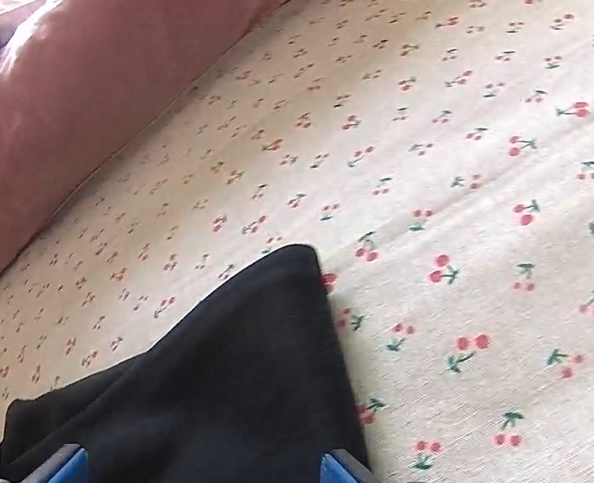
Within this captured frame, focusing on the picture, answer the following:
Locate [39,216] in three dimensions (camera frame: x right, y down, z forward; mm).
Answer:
(-307, -36, 646)

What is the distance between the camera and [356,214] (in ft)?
1.064

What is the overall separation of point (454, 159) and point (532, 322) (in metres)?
0.119

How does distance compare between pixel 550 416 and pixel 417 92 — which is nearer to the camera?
pixel 550 416

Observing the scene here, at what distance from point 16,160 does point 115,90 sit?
143 millimetres

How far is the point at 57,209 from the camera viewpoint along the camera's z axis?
65.4cm

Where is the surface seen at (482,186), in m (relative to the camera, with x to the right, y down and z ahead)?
(0.094, -0.030, 0.282)

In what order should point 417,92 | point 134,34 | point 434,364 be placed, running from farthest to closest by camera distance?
point 134,34, point 417,92, point 434,364

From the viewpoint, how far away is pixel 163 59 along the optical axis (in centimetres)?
58.9

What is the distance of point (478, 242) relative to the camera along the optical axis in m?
0.260

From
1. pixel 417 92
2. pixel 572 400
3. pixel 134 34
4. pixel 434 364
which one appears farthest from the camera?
pixel 134 34

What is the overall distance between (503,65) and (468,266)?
0.529 ft

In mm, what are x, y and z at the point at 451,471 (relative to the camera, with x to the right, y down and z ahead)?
(59, 82, 195)

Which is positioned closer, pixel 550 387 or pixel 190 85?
pixel 550 387

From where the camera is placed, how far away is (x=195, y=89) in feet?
2.052

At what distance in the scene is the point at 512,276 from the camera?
0.236 m

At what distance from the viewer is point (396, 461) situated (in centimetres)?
21.0

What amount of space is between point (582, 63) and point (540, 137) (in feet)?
0.238

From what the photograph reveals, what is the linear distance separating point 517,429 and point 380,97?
0.264m

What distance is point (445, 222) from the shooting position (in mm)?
280

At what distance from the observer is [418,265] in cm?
27.2

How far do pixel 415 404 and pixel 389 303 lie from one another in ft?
0.188

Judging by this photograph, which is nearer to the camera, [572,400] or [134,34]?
[572,400]
